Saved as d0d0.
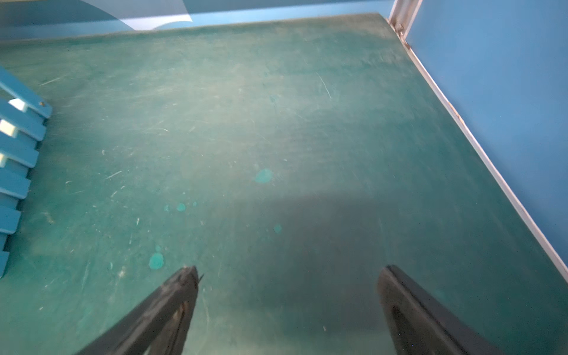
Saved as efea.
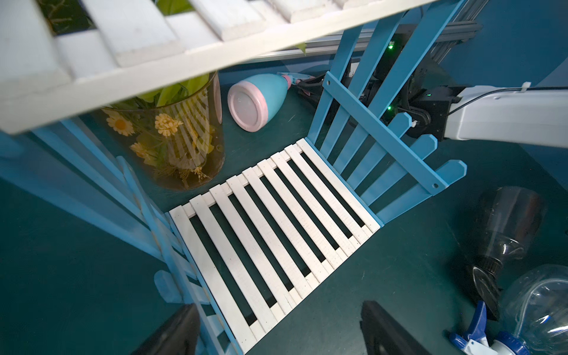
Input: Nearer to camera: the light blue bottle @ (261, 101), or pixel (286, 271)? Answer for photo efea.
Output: pixel (286, 271)
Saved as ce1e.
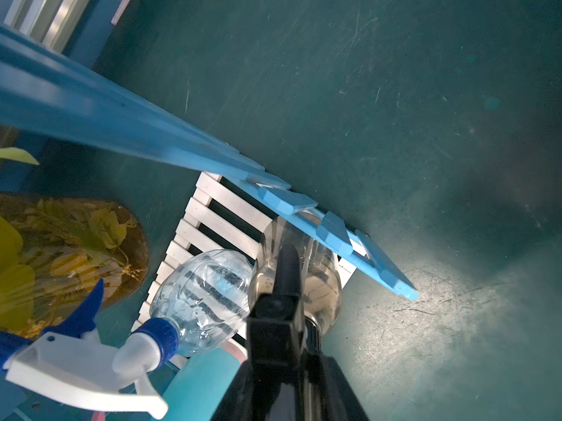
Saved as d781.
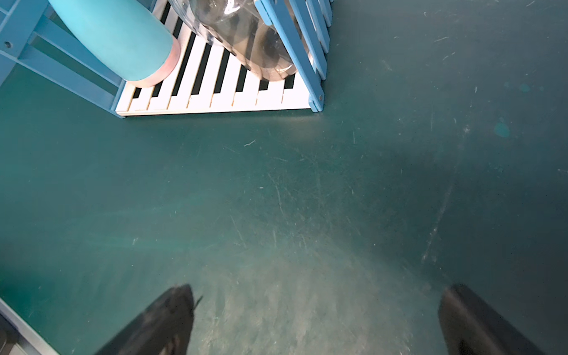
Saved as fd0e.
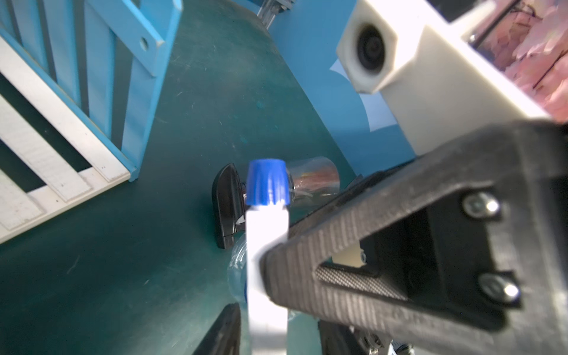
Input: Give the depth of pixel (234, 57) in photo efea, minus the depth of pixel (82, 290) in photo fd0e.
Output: -0.074 meters
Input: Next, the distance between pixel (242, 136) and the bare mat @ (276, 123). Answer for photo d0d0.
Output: 0.045 meters
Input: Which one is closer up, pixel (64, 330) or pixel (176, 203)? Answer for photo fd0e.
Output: pixel (64, 330)
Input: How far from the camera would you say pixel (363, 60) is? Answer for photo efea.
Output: 0.237 meters
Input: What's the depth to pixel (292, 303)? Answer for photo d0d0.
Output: 0.156 meters
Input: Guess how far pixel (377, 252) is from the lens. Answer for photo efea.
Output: 0.324 meters
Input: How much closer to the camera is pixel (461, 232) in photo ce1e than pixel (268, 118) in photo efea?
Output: 0.111 meters
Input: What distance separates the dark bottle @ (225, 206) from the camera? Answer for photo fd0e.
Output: 0.225 meters
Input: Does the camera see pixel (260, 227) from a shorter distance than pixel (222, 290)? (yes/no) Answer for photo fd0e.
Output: yes
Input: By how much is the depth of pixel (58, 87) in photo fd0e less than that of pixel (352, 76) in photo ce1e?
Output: 0.080 meters
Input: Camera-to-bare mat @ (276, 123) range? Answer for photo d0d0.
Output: 0.247 meters
